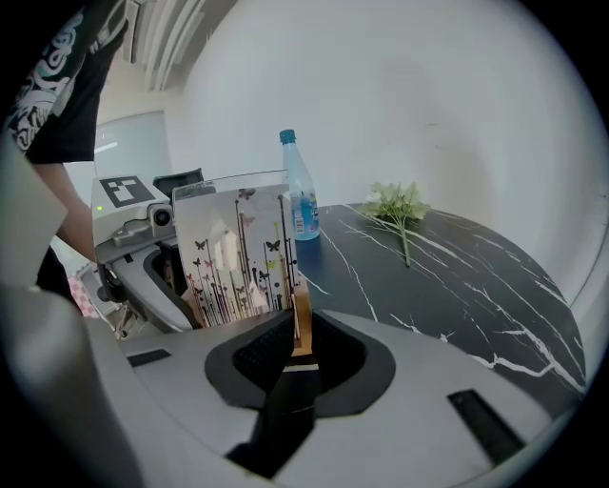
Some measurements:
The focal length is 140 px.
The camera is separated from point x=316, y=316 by 3.6 inches.
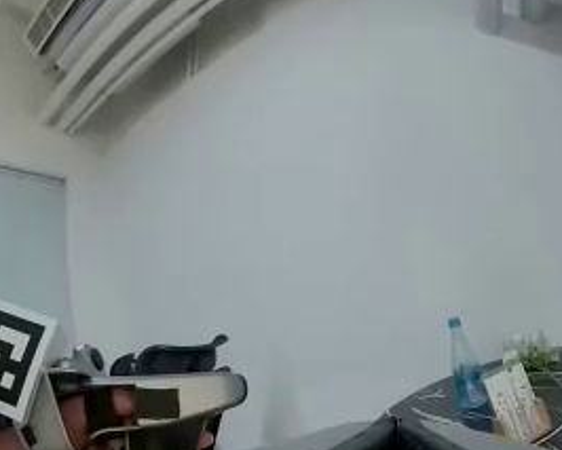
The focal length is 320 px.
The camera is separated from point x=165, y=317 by 73.6 inches.
